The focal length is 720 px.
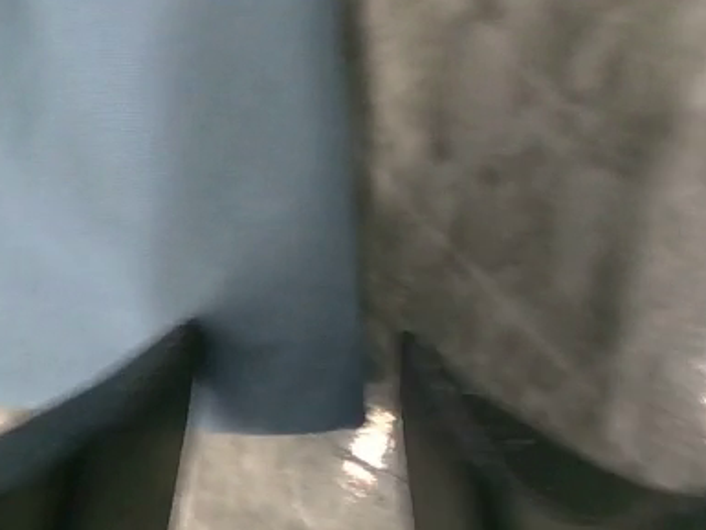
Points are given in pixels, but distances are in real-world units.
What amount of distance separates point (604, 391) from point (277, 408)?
2.68 inches

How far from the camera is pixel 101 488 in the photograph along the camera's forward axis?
85mm

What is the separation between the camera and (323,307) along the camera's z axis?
0.15 metres

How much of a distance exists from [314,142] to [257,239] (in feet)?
0.07

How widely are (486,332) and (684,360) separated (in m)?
0.04

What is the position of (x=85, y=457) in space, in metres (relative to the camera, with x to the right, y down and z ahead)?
(-0.031, 0.022, 0.081)

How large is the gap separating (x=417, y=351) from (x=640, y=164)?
0.05m

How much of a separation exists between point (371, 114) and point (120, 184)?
0.181ft

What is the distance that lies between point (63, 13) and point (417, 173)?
0.274 feet

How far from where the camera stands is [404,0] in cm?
14.3

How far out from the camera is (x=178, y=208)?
0.15 metres

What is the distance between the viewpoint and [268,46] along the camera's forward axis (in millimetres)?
143

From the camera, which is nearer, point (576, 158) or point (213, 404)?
point (576, 158)

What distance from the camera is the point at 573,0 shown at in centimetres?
13.3

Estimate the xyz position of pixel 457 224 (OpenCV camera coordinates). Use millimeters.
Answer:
(21, -8, 148)

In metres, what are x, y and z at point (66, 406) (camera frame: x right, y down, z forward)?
(-0.039, 0.019, 0.097)

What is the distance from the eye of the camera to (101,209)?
0.15 meters

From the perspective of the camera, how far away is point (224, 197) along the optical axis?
14.6 centimetres

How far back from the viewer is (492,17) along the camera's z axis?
138 millimetres
